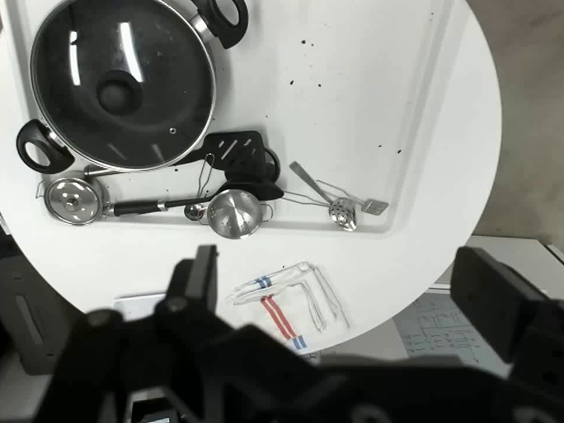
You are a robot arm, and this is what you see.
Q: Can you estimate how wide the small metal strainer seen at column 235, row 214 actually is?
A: ~10 centimetres.
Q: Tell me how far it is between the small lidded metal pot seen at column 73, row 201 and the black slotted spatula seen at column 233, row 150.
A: ~30 centimetres.
